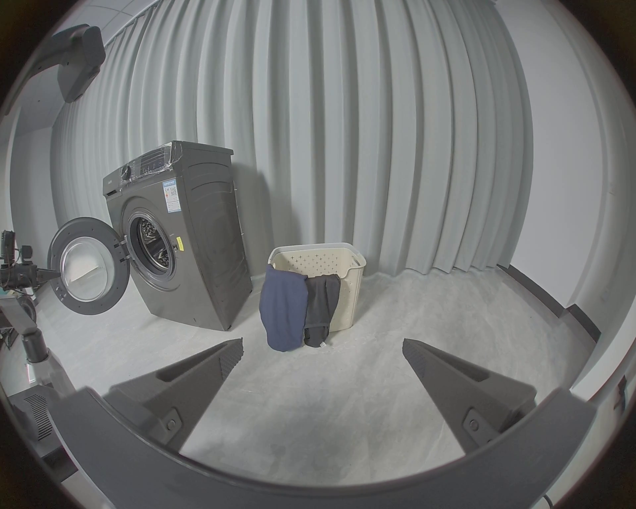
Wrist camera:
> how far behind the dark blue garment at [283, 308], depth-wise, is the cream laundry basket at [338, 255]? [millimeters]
267 mm
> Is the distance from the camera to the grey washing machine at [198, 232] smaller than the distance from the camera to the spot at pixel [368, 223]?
yes
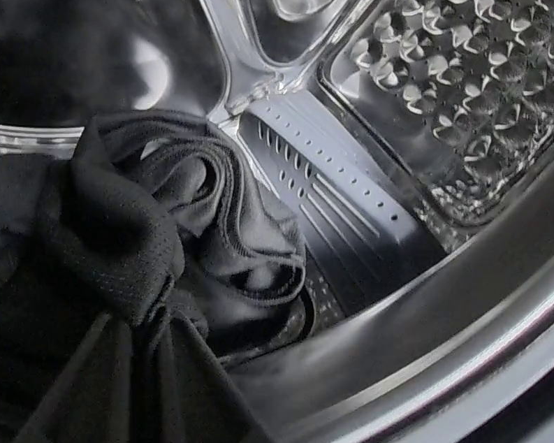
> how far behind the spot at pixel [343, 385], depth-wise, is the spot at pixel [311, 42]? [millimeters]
164 mm
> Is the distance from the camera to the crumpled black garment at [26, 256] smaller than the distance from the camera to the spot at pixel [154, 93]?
yes
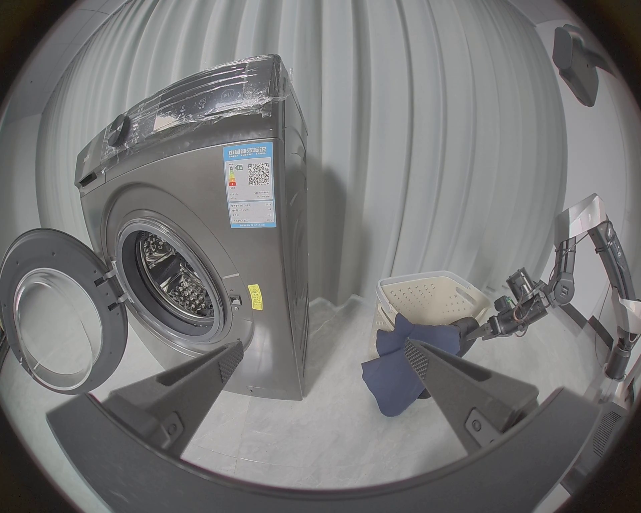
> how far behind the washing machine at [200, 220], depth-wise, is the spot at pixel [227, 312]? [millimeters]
82 mm
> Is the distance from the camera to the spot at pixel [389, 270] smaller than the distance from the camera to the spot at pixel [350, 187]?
no
